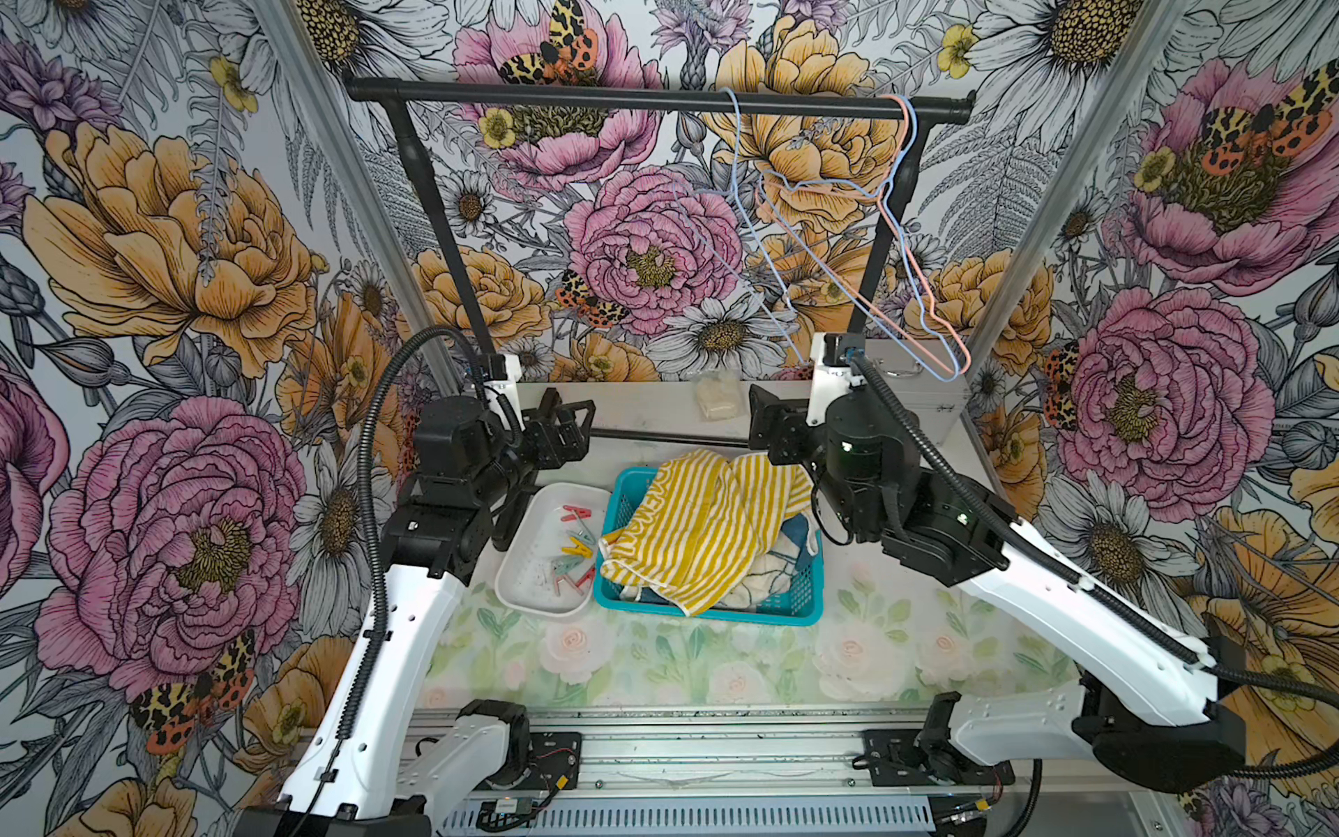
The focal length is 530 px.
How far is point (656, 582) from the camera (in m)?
0.779
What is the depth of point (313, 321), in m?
0.809
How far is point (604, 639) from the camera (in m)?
0.871
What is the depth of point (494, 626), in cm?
88.0
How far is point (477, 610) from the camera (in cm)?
89.7
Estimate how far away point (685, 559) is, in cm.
81.1
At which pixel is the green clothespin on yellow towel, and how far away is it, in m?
(560, 566), 0.927 m
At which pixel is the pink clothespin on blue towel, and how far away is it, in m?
(565, 577), 0.921 m
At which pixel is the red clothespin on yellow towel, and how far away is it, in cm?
(584, 582), 91.9 cm
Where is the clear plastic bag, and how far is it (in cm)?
(718, 392), 123.0 cm
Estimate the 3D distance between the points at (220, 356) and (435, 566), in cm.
44.4
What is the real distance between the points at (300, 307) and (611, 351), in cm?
58.0
